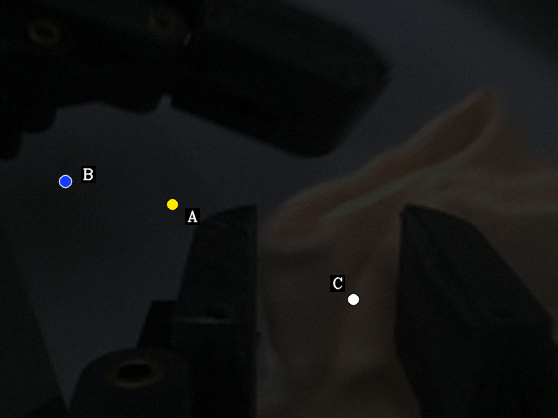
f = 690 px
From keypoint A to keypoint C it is 4 inches.
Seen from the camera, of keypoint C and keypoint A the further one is keypoint A.
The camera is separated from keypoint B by 8 inches.
